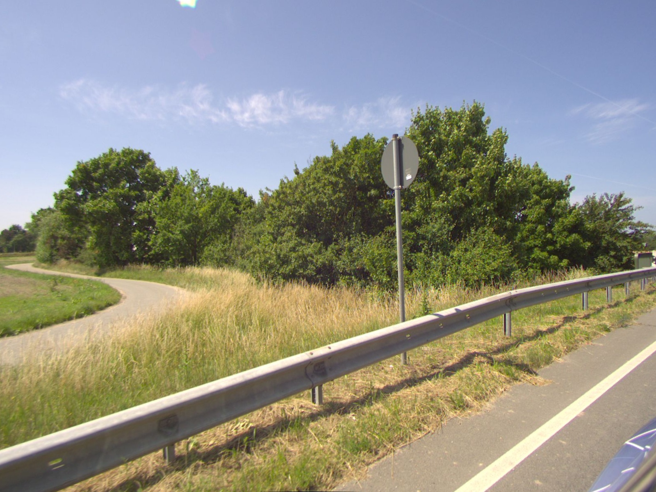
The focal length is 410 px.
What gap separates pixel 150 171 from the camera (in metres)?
38.3

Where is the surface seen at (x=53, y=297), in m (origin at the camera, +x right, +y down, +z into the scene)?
(-13.91, 2.53, 20.11)

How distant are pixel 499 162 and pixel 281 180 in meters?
11.2

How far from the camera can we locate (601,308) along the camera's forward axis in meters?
9.11

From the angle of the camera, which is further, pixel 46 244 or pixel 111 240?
pixel 46 244

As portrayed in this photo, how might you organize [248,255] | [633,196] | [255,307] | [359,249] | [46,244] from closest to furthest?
1. [255,307]
2. [359,249]
3. [248,255]
4. [633,196]
5. [46,244]

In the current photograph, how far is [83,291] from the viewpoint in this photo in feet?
68.6

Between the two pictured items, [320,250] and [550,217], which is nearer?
[320,250]

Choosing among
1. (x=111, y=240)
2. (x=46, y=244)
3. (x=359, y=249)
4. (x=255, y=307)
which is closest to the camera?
(x=255, y=307)

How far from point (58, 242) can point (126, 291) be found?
31.4m

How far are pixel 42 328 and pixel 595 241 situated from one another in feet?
113

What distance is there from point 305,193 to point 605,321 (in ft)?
42.5

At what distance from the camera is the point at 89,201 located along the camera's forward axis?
34.3 metres

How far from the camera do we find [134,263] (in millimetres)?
37330

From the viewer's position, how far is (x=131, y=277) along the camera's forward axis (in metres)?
31.2

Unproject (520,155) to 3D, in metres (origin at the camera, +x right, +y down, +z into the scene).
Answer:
(8.49, -3.84, 18.31)

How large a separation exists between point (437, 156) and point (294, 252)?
7.86 m

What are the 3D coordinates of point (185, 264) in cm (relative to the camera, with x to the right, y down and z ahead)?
(-1184, 144, 3322)

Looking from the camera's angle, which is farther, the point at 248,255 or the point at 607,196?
the point at 607,196

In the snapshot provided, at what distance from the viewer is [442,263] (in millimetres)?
15672

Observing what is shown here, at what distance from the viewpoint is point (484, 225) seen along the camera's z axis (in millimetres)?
16609

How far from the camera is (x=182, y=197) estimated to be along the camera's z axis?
1354 inches

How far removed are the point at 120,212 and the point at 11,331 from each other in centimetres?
2785
